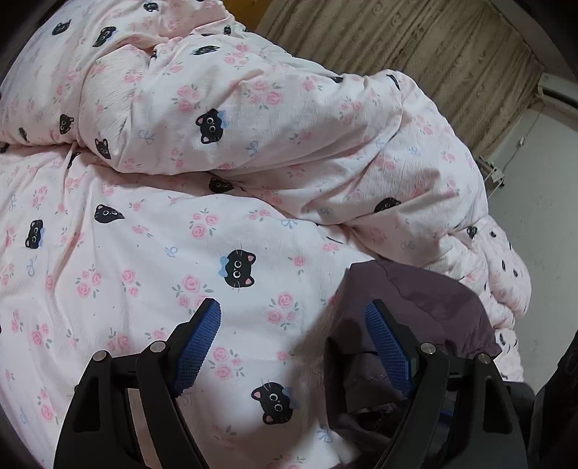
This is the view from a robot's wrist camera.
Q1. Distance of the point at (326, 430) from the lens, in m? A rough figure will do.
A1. Estimated at 0.12 meters.

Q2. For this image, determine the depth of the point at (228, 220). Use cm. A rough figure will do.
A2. Somewhere near 19 centimeters.

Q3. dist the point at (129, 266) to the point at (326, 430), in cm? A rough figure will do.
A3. ~20 centimeters

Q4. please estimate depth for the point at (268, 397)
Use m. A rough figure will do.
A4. Roughly 0.13 meters from the viewpoint.

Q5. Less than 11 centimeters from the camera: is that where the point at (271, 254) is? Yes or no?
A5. No.

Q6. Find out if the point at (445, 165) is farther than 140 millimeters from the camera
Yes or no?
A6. Yes.

